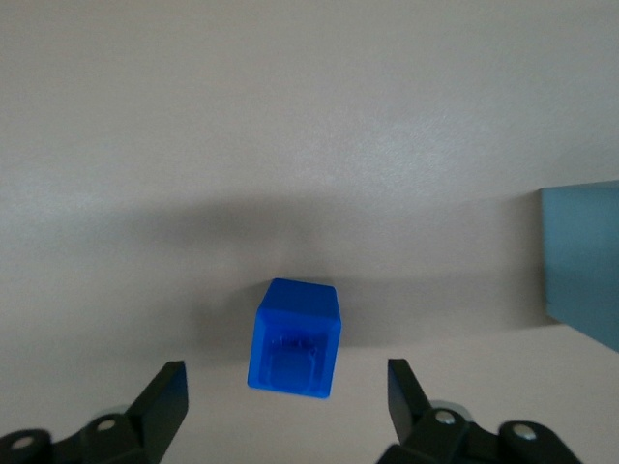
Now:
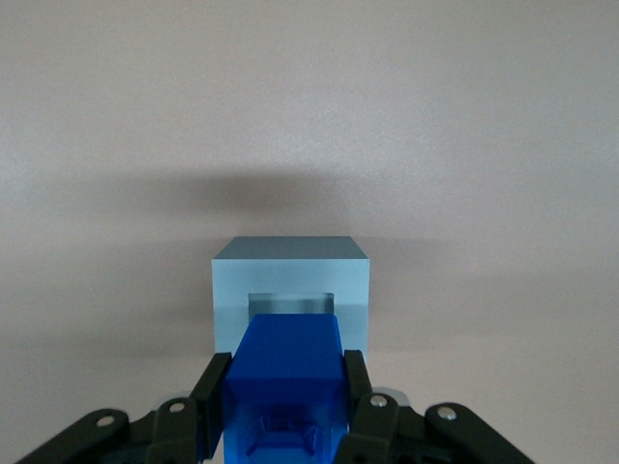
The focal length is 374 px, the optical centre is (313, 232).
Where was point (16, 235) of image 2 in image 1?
[299, 213]
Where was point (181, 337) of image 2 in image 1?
[481, 312]
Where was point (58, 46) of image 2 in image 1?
[342, 0]
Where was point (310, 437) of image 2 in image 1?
moved
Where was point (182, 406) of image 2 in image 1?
on the gripper
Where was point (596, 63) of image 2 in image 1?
out of view
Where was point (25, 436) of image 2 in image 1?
[312, 438]
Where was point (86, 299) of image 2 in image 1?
[376, 277]
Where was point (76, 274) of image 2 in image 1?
[365, 250]
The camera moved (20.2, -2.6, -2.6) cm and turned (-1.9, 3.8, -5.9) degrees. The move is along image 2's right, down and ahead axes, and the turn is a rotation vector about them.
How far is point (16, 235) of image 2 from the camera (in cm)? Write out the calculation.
In image 1: (299, 213)
Lens distortion: small
Without the rotation = (299, 213) rotated by (1.9, -3.8, 5.9) degrees = (277, 198)
Parallax in x = 277 − 16 = 261 px
Pixels from centre = 277 − 313 = -36 px
Depth = (focal length × move right − pixels from centre × move ahead) ÷ parallax = (374 × 20.2 − (-36) × (-2.6)) ÷ 261 = (7554.8 − 93.6) ÷ 261 = 7461.2 ÷ 261 = 28.6 cm
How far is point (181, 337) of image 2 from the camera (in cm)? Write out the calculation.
In image 1: (481, 312)
Lens distortion: small
Without the rotation = (481, 312) rotated by (1.9, -3.8, 5.9) degrees = (443, 312)
Parallax in x = 443 − 181 = 262 px
Pixels from centre = 443 − 313 = 130 px
Depth = (focal length × move right − pixels from centre × move ahead) ÷ parallax = (374 × 20.2 − 130 × (-2.6)) ÷ 262 = (7554.8 − (-338)) ÷ 262 = 7892.8 ÷ 262 = 30.1 cm
